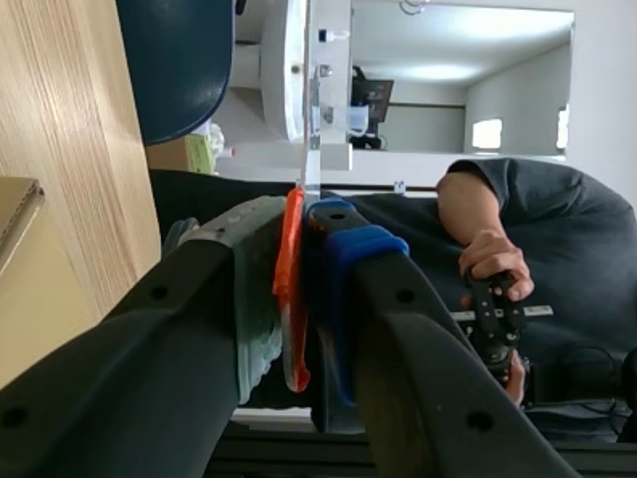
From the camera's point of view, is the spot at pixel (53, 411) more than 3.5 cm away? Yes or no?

yes

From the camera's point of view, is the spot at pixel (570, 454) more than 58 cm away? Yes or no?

yes

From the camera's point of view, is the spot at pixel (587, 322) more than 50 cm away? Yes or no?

yes

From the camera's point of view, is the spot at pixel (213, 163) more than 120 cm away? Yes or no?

yes

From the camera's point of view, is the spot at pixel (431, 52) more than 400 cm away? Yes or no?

no

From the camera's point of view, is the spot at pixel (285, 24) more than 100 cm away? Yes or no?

yes

